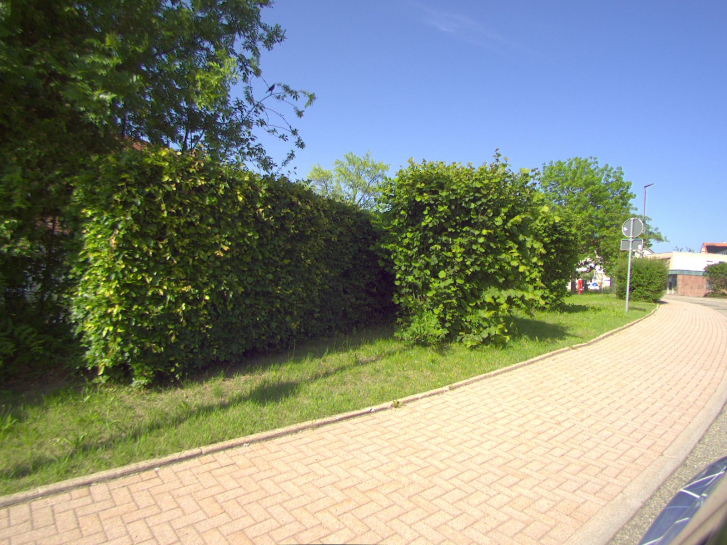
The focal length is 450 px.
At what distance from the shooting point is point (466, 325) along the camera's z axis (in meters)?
7.54

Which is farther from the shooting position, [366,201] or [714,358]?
[714,358]

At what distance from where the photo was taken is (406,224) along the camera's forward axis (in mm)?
7536

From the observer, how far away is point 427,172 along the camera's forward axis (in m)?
7.23

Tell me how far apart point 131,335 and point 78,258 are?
952 millimetres

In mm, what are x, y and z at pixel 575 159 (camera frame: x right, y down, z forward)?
(17738, -9177, 39109)

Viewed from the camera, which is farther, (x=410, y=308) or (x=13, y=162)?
(x=410, y=308)

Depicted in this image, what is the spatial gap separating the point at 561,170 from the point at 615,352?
36967 mm

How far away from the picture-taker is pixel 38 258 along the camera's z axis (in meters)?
5.17

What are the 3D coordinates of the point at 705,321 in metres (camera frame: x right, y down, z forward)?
(10.54, 1.46, 14.72)

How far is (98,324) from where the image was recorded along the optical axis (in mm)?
4245

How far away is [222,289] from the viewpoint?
4.92 m

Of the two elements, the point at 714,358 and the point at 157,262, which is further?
the point at 714,358

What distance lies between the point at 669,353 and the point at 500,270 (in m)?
3.74

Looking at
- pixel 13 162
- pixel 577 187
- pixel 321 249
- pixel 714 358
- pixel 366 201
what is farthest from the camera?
pixel 577 187

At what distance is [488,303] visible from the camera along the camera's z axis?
298 inches

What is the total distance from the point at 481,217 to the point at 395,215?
140 cm

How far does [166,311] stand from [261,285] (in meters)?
1.30

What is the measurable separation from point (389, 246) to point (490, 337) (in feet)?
7.09

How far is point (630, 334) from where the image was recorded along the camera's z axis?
34.6 ft

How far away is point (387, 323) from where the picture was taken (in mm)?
9529

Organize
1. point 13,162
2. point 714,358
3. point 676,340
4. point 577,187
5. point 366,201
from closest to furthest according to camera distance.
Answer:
point 13,162 < point 366,201 < point 714,358 < point 676,340 < point 577,187

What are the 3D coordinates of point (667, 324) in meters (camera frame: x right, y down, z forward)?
(8.19, 1.35, 12.82)
